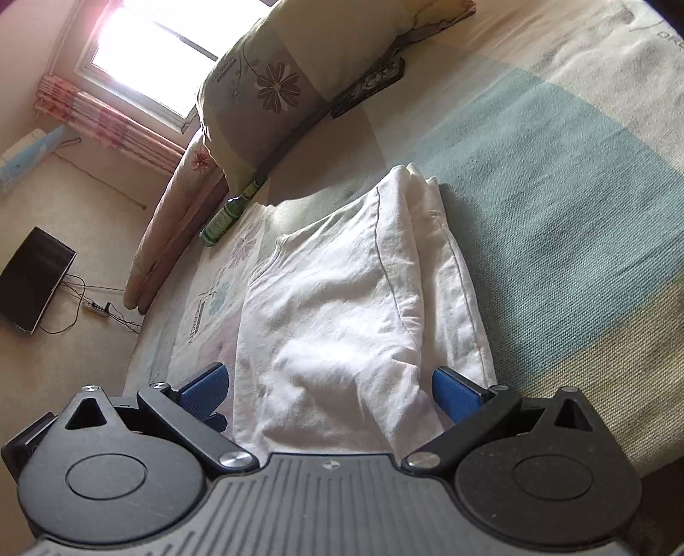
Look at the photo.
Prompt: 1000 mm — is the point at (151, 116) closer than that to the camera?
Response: No

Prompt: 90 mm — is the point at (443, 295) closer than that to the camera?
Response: No

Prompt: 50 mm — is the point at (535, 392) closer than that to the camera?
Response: No

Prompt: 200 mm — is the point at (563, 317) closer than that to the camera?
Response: Yes

